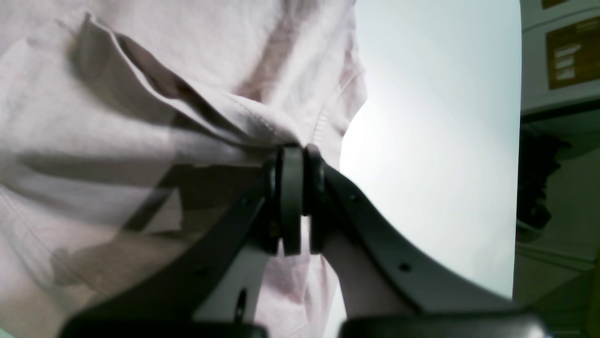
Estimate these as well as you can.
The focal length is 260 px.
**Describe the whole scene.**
A black gripper holds a raised fold of a wrinkled, pale pinkish-grey cloth. The cloth lies on a plain white surface with a curved edge. Beyond that edge, on the right, there is a darker, cluttered area.

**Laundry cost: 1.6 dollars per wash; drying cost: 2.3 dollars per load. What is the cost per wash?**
1.6 dollars

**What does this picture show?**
A dark gripper is pinching a crumpled, pale pinkish-grey cloth above a white surface.

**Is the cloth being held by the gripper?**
Yes, the dark gripper is pinching a fold of the cloth.

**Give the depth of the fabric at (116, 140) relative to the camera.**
Looks like 11.1 cm.

